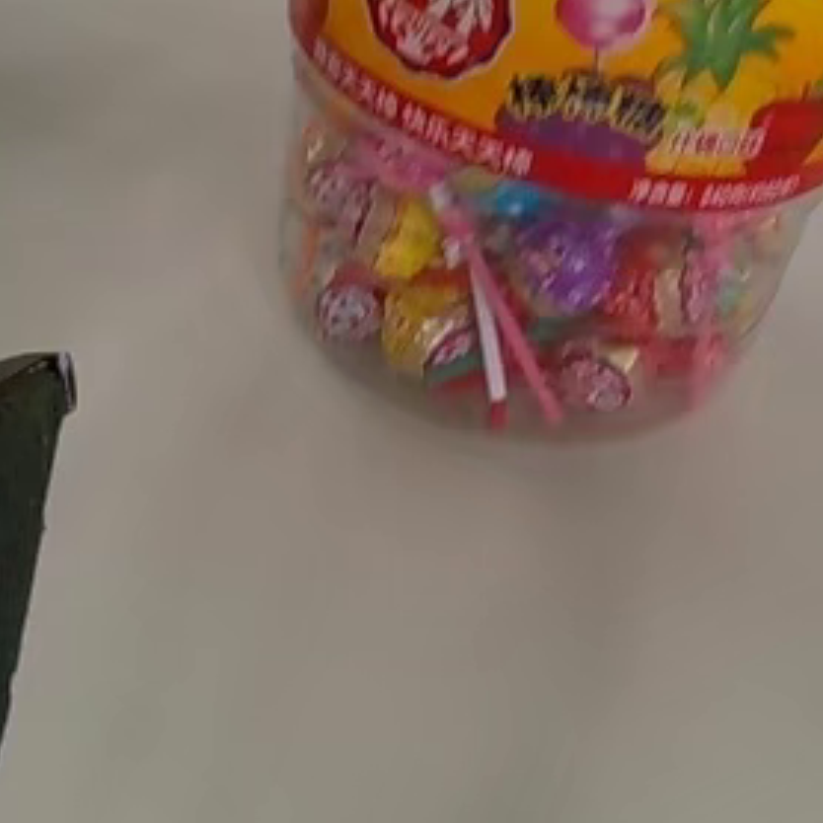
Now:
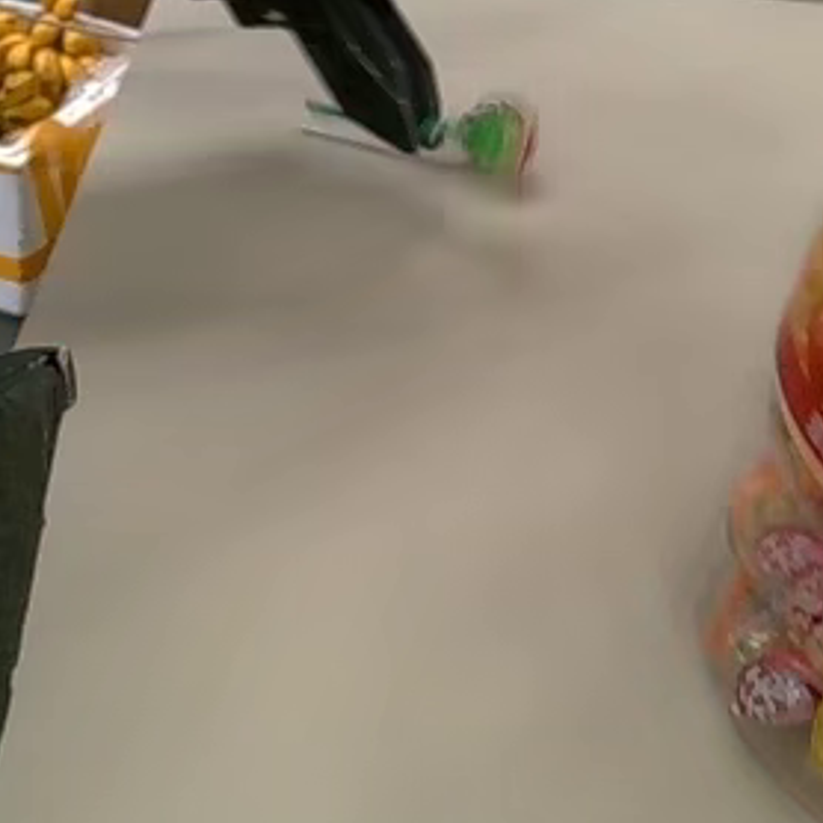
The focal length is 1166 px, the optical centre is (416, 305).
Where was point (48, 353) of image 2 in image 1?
on the gripper
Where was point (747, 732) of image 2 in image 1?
[335, 353]
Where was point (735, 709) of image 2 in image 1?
[320, 336]
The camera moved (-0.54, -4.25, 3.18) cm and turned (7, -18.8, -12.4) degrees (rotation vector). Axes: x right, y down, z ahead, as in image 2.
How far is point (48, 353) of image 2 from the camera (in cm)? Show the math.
Match in image 1: it moves with the camera, so can't triangulate
Depth by eye ≈ 9.7 cm
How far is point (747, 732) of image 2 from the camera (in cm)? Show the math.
Match in image 1: (335, 353)
Lens distortion: small
Without the rotation = (335, 353) rotated by (-7, 18.8, 12.4) degrees = (698, 524)
Parallax in y = 524 - 732 = -208 px
Pixels from centre = 524 - 305 = 219 px
Depth = (focal length · move down - pixels from centre · move ahead) / parallax = (1166 · (-4.25) - 219 · 3.18) / (-208) = (-4955.5 - 696.42) / (-208) = -5651.92 / (-208) = 27.2 cm
